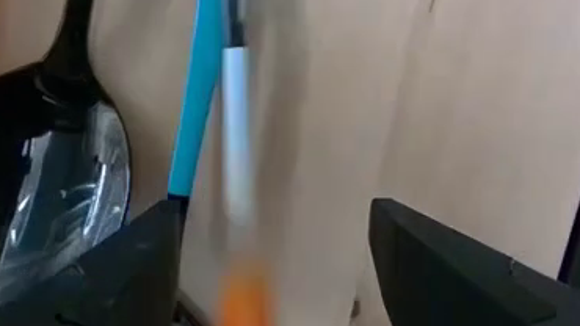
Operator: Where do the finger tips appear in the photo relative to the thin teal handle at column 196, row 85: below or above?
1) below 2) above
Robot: 1)
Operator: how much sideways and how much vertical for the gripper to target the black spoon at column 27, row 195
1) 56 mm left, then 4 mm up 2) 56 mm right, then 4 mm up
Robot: 1)
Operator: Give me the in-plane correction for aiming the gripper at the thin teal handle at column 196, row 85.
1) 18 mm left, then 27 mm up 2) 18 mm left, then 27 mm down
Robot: 1)
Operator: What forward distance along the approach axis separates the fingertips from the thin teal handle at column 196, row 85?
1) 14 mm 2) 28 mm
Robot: 1)
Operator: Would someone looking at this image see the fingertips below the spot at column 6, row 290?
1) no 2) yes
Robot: 1)
